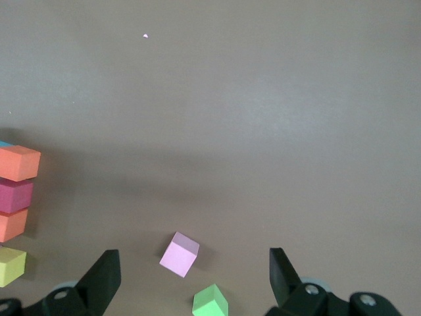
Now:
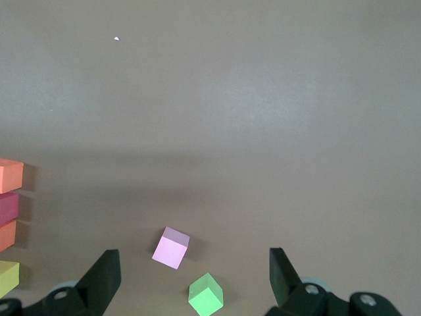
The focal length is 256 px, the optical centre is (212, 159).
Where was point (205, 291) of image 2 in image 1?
[211, 303]
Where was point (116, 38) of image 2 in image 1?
[145, 35]
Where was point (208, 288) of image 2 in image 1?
[213, 300]
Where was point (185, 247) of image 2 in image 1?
[194, 255]
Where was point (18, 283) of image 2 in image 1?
[23, 272]
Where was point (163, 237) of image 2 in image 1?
[172, 242]
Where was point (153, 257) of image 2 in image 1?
[161, 263]
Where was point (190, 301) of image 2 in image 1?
[194, 312]
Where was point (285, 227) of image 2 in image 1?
[300, 245]
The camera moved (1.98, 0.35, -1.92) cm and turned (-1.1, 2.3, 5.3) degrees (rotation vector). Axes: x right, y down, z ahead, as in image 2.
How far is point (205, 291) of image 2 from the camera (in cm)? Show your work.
In image 1: (211, 303)
Lens distortion: small
Without the rotation = (211, 303) rotated by (1.1, -2.3, -5.3) degrees = (214, 297)
Parallax in x = 214 − 205 = 9 px, too small to triangulate
Depth ≈ 58.6 cm
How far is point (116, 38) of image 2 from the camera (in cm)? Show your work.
In image 1: (145, 35)
Lens distortion: small
Without the rotation = (145, 35) rotated by (1.1, -2.3, -5.3) degrees = (122, 35)
Parallax in x = 122 − 116 = 6 px, too small to triangulate
Depth ≈ 56.4 cm
